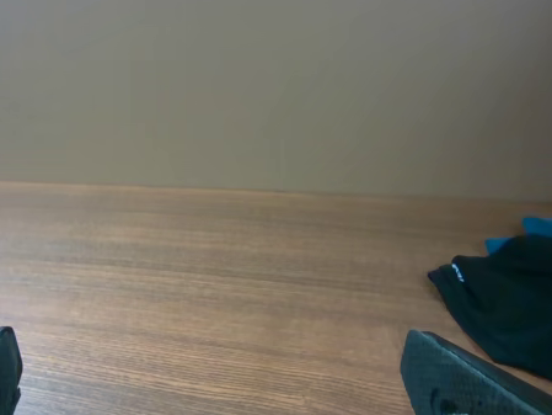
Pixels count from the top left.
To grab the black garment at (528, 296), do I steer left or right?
I'm going with right.
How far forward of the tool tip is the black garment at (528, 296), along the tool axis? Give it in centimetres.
About 21.4 cm, forward only.
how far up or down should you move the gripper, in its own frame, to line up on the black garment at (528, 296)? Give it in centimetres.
You'd move 15.0 cm down.
